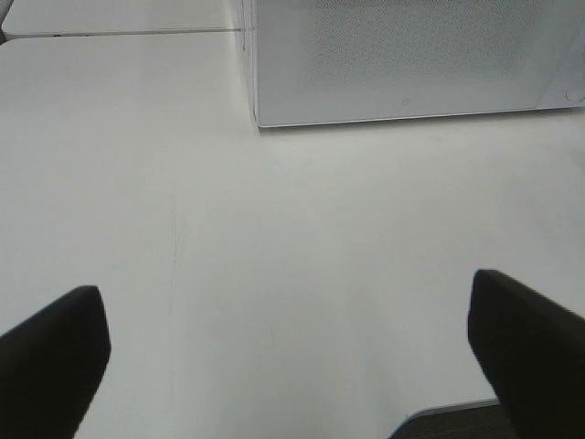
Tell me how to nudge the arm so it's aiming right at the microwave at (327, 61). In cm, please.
right: 4.3 cm; up: 4.0 cm

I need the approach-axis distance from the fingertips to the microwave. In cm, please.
37.5 cm

